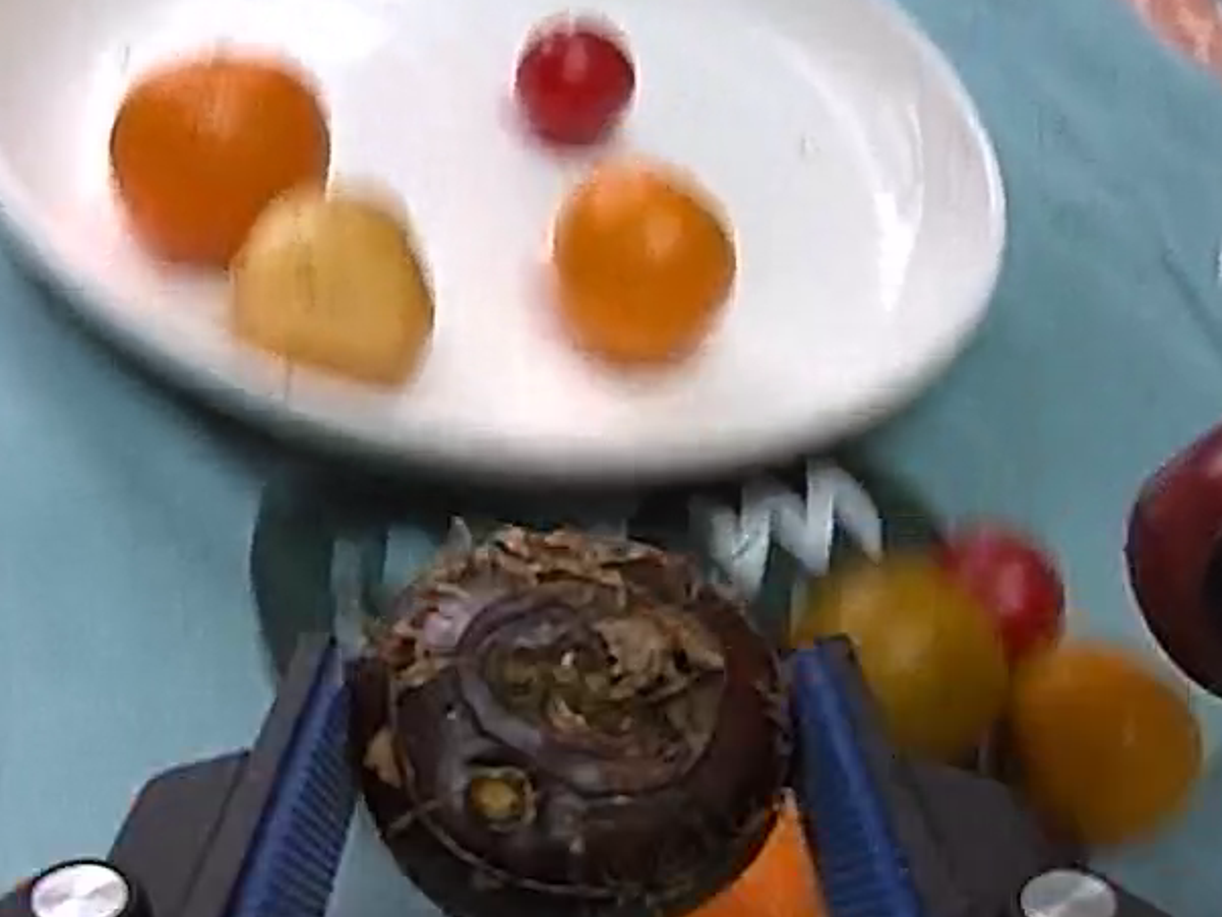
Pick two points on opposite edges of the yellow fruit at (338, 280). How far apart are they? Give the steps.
Physical size ≈ 3.7 cm
Opposite edges: (237, 252), (433, 308)
Size in pixels = √((433 - 237)² + (308 - 252)²) = 204 px
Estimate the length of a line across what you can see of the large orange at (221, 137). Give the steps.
Physical size ≈ 4.4 cm
Opposite edges: (129, 218), (298, 71)
Size in pixels = √((298 - 129)² + (218 - 71)²) = 224 px
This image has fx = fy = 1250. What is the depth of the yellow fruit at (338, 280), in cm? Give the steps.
Depth = focal length · physical size / size in pixels = 1250 · 3.7 / 204 = 22.7 cm
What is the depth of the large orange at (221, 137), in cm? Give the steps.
Depth = focal length · physical size / size in pixels = 1250 · 4.4 / 224 = 24.6 cm
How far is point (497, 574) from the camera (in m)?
0.118
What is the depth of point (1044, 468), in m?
0.283
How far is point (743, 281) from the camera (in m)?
0.293
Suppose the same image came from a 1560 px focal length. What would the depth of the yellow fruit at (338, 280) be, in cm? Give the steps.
Depth = focal length · physical size / size in pixels = 1560 · 3.7 / 204 = 28.3 cm
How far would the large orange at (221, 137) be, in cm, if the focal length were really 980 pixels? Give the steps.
Depth = focal length · physical size / size in pixels = 980 · 4.4 / 224 = 19.2 cm
